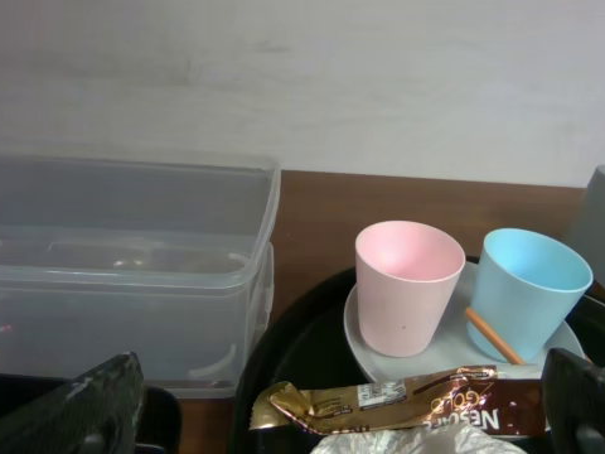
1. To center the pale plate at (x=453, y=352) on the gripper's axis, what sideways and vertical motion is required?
Right 8.6 cm, then down 16.1 cm.
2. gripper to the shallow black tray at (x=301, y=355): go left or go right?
Left.
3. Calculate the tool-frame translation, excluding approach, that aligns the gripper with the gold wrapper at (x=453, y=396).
Right 6.1 cm, then down 11.6 cm.
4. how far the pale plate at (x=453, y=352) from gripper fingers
25.7 cm.
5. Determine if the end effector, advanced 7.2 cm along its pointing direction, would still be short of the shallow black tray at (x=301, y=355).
Yes.
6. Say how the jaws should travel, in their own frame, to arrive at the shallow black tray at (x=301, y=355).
Left 3.3 cm, then down 15.1 cm, then forward 16.6 cm.
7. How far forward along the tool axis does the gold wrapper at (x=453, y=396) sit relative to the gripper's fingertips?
9.6 cm.
